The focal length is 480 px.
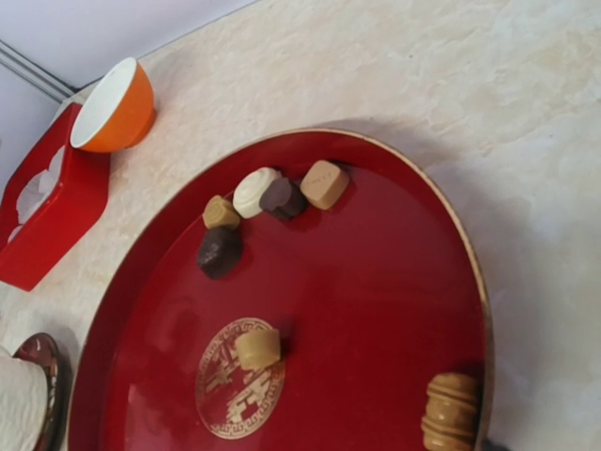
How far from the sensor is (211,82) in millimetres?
467

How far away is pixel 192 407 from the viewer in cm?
27.7

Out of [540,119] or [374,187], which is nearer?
[540,119]

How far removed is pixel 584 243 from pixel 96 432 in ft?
1.09

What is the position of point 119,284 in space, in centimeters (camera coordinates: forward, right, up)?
(35.8, -13.7, -4.5)

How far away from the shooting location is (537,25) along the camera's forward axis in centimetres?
24.3

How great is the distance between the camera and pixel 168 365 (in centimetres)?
30.8

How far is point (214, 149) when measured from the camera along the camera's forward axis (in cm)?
40.1

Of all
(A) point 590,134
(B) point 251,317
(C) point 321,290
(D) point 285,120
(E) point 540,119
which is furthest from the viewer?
(D) point 285,120

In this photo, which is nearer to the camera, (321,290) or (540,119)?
(540,119)

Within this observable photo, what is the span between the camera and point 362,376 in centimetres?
21.7

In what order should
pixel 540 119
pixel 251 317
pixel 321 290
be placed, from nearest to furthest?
pixel 540 119 < pixel 321 290 < pixel 251 317

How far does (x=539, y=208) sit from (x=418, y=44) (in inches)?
5.96

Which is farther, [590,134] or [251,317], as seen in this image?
[251,317]

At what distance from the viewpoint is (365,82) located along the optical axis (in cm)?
31.6

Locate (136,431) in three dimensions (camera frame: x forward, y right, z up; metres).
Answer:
(0.298, -0.107, -0.138)

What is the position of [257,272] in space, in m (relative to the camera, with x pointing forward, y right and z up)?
(0.294, -0.024, -0.029)

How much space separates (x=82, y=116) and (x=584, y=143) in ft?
1.68

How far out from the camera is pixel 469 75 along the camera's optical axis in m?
0.26

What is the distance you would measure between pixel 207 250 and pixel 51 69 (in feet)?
2.51

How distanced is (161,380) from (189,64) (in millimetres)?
367

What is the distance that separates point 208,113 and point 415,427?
34.2 centimetres

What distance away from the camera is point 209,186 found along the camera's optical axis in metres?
0.35
